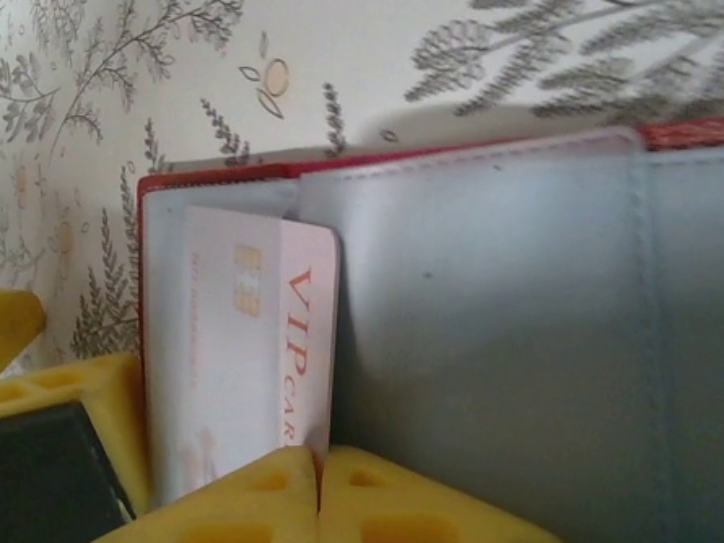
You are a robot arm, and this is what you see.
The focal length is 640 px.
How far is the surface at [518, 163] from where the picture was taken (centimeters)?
8.2
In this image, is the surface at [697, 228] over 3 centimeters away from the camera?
Yes
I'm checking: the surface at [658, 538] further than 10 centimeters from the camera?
No
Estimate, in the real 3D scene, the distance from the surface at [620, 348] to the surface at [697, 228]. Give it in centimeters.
1.5
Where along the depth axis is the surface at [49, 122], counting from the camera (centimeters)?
22.0
